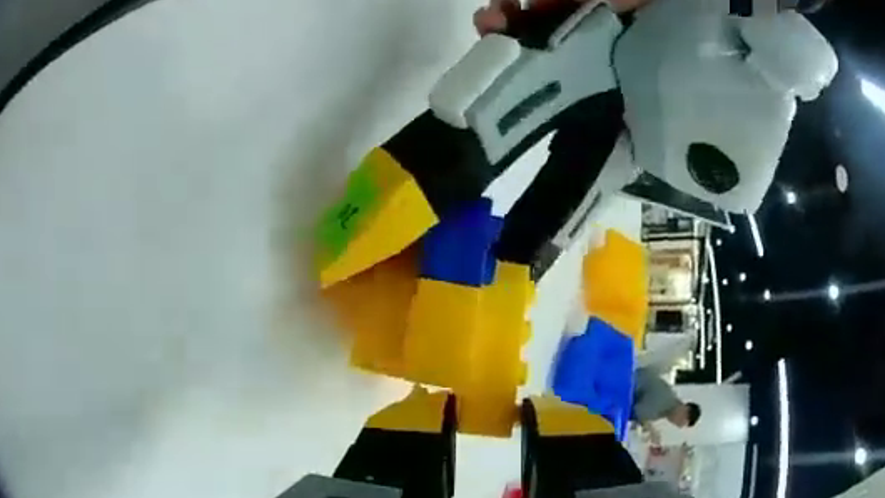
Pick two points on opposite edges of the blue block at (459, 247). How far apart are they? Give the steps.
True size ≈ 2.7 cm
Endpoints: (454, 283), (467, 205)
Size in pixels = √((467 − 454)² + (283 − 205)²) = 79 px
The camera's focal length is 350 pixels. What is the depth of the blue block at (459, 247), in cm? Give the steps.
Depth = focal length × true size / size in pixels = 350 × 2.7 / 79 = 12.0 cm
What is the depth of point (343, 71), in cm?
13.3
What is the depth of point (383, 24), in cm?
15.3
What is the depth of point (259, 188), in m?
0.102
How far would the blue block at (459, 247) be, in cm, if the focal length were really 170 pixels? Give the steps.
Depth = focal length × true size / size in pixels = 170 × 2.7 / 79 = 5.8 cm
